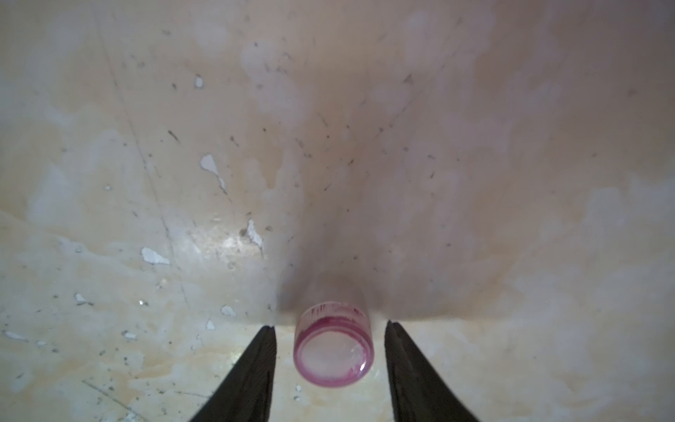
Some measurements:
Query: Can I get the width of the lid?
a: 6.5 cm
b: 14.0 cm
c: 3.1 cm
Result: c
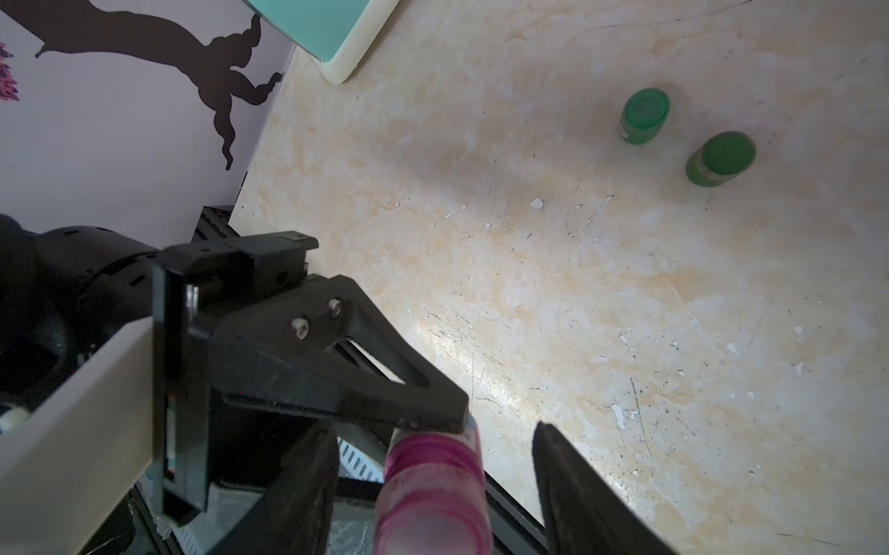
Query: Can I get the width of the green jar located at column 644, row 114?
a: 3.3 cm
b: 6.7 cm
Result: a
